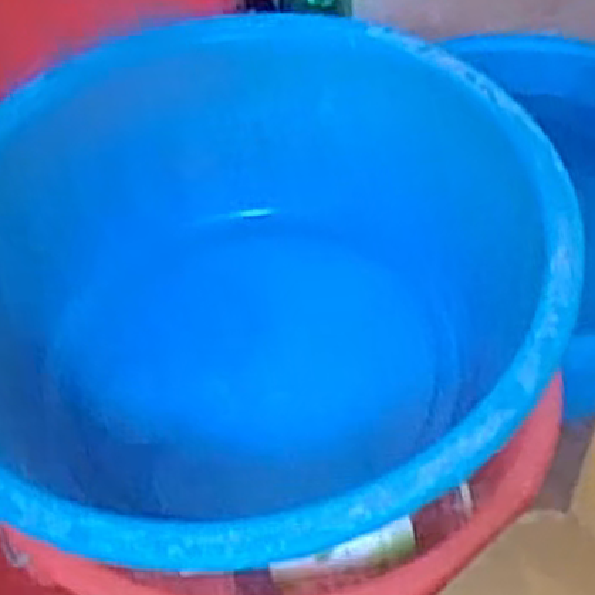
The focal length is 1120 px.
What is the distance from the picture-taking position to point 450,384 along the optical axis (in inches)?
27.53

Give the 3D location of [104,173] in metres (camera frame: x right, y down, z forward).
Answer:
(-0.118, -0.075, 0.695)

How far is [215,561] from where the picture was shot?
467 mm

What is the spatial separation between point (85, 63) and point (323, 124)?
0.495ft

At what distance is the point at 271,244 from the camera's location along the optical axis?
0.735 metres

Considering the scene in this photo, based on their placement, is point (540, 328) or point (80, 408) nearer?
point (540, 328)

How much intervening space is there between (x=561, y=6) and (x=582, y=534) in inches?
27.45

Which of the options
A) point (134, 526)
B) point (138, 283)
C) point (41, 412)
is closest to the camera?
point (134, 526)

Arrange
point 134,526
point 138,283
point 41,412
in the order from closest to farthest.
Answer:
point 134,526
point 41,412
point 138,283

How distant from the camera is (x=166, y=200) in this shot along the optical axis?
28.29 inches

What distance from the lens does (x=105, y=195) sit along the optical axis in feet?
2.289

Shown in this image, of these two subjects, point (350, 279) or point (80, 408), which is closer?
point (80, 408)

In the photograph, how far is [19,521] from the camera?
48.7 centimetres

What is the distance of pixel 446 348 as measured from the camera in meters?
0.710

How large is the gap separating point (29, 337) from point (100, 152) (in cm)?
12.4

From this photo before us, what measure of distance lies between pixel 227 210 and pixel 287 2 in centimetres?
50.2

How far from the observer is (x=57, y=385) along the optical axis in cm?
64.7

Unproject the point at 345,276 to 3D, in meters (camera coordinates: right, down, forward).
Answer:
(0.032, -0.014, 0.733)

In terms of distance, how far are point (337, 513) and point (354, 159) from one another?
0.312 metres

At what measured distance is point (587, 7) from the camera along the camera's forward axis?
1.079 m

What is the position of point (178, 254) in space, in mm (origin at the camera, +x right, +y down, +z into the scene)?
(-76, -27, 720)

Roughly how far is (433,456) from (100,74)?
1.062 ft

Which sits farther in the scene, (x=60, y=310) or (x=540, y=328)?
(x=60, y=310)
